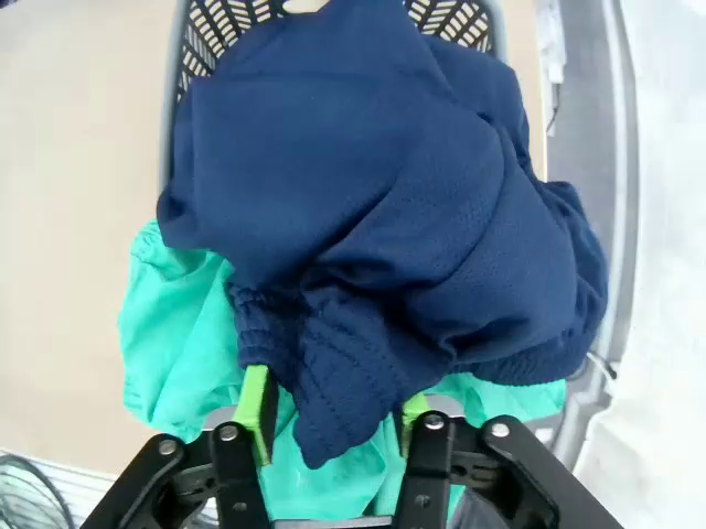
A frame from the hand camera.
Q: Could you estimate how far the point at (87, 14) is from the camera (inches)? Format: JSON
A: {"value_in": 11.8}
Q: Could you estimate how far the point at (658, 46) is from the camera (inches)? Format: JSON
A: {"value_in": 39.6}
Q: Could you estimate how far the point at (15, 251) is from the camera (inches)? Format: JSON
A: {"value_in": 13.2}
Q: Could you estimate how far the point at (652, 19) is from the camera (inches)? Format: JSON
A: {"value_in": 39.0}
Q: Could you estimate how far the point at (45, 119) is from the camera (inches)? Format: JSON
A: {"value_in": 12.4}
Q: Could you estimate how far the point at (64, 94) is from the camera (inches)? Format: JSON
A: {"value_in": 12.4}
